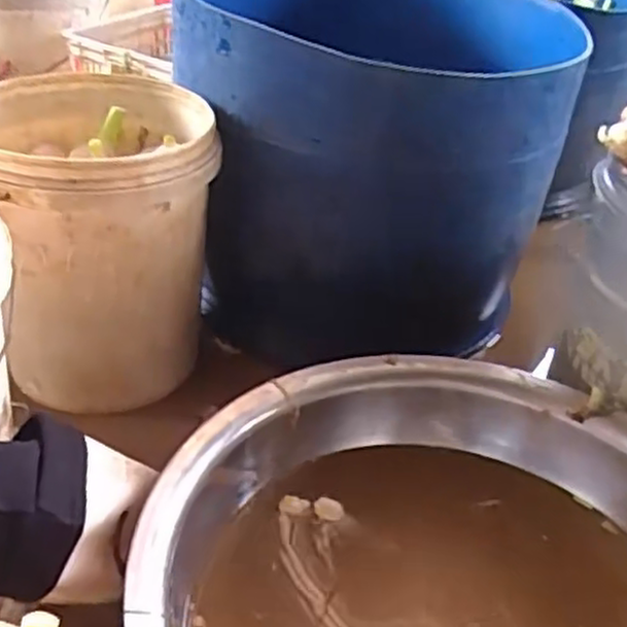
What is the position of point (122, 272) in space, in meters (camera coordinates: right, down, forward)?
(-0.236, -0.051, 0.929)

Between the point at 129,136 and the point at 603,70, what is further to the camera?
the point at 603,70

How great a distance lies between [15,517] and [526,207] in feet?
2.640

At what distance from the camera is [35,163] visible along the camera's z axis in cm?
81.1

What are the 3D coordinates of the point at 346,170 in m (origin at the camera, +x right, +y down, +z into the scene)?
(0.041, -0.181, 0.957)

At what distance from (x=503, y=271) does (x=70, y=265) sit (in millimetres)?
648

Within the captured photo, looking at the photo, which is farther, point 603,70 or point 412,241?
point 603,70

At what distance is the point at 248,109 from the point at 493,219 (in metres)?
0.367

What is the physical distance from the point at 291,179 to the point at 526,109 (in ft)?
1.004

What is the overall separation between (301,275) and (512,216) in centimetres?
31.6

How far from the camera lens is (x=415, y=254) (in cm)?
107.4

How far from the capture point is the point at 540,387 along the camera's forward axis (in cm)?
87.6

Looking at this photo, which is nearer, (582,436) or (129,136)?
(582,436)

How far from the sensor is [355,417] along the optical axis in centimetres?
88.0

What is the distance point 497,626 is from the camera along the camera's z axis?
2.386ft

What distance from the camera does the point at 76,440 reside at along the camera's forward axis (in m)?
0.706

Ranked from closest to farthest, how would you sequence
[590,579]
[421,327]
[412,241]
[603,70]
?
1. [590,579]
2. [412,241]
3. [421,327]
4. [603,70]

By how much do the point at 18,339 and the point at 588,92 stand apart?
124.8cm

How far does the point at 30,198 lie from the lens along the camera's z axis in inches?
32.28

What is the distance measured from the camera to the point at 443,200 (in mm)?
994

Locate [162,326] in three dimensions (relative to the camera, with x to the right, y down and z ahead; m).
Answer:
(-0.210, 0.018, 1.048)

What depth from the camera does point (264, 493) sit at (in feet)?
2.703

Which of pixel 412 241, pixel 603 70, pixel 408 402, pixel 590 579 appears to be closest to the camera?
pixel 590 579
